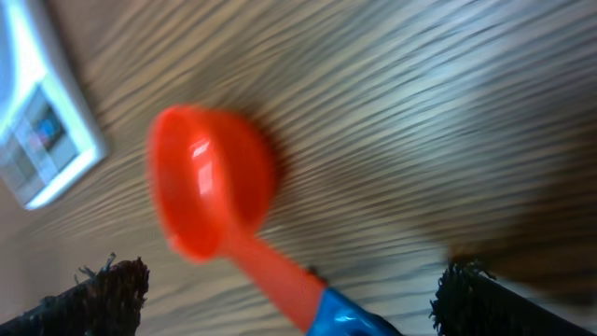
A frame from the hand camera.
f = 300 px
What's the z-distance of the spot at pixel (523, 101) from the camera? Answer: 8.7 centimeters from the camera.
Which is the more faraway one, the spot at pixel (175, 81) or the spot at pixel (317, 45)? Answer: the spot at pixel (175, 81)
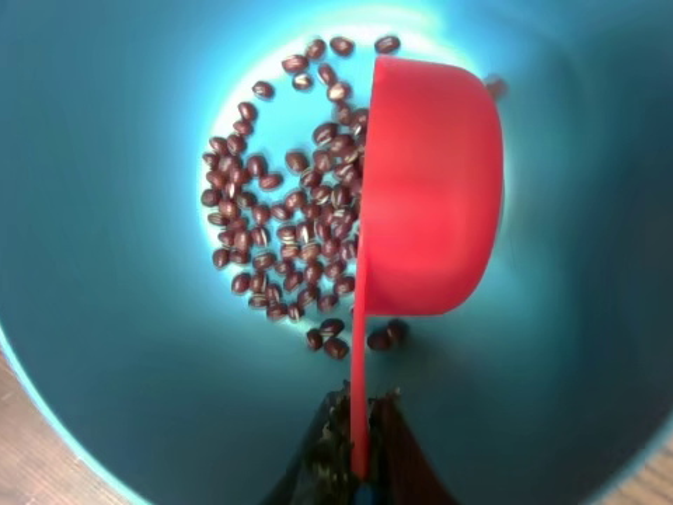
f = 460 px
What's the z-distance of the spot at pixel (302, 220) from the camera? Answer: 16.1 centimeters from the camera.
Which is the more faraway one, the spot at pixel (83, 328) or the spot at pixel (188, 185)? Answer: the spot at pixel (188, 185)
